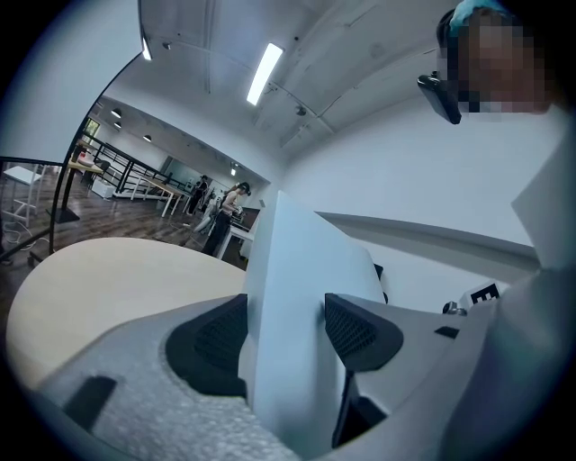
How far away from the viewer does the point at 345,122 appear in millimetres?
1821

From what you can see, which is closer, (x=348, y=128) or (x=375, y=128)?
(x=375, y=128)

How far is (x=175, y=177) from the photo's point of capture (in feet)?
11.978

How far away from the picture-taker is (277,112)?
224.2cm

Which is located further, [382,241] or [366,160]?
[366,160]

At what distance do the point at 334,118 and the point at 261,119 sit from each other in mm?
1741

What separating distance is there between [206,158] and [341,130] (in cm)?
401.1

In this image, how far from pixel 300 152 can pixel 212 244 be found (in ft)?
9.449

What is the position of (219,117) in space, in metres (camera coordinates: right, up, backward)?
(-1.552, 2.559, -2.376)

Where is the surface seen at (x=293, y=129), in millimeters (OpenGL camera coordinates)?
(142, 2174, -2542)

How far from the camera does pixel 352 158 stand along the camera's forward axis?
166.5 centimetres

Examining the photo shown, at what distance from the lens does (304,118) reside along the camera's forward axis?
2125 millimetres

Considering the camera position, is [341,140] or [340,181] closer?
[340,181]

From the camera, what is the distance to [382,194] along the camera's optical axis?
1076 millimetres

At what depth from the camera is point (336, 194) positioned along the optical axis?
1639 millimetres

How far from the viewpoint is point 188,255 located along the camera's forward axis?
1.694 ft

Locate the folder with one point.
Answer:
(293,297)

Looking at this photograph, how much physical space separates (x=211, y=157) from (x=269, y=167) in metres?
2.334
